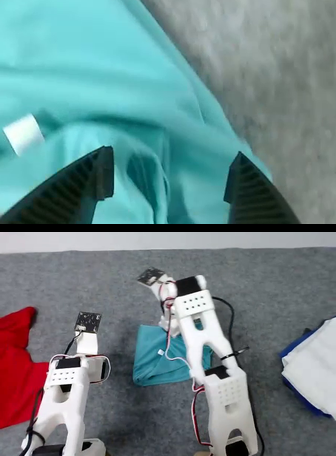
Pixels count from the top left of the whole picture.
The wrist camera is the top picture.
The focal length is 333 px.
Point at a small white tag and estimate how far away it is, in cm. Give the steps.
Location: (23, 134)
Edges: (9, 143), (38, 126)
Apparent span = sqrt((38 - 9)^2 + (143 - 126)^2) = 34 px
Actual span ≈ 1.7 cm
Depth = focal length * actual span / apparent span = 333 * 1.7 / 34 = 16.7 cm
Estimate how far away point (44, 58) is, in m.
0.150
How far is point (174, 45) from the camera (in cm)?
16.7
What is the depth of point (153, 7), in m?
0.160
